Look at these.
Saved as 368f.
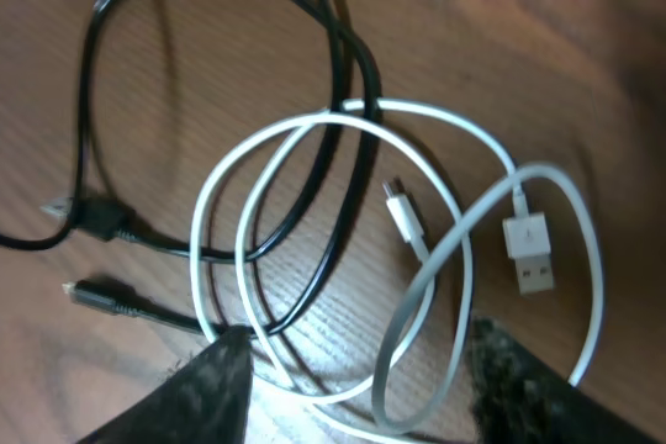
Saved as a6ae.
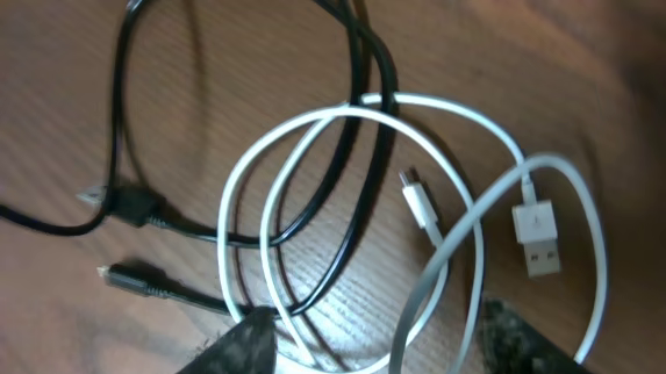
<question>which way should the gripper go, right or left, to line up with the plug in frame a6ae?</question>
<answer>Right.</answer>
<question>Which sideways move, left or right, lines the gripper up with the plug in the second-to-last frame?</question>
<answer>Right.</answer>
